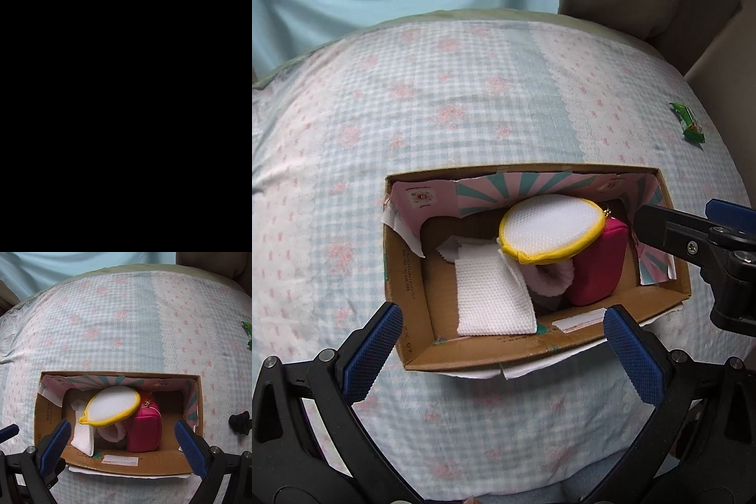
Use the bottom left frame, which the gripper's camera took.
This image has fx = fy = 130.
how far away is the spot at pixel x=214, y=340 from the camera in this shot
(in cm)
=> Approximately 31 centimeters.
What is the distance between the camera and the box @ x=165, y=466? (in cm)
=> Close to 18 centimeters.
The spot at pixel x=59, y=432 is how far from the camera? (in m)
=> Roughly 0.09 meters from the viewpoint.
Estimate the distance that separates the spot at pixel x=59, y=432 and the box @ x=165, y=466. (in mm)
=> I'd say 189 millimeters.
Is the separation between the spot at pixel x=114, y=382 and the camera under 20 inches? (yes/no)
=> Yes
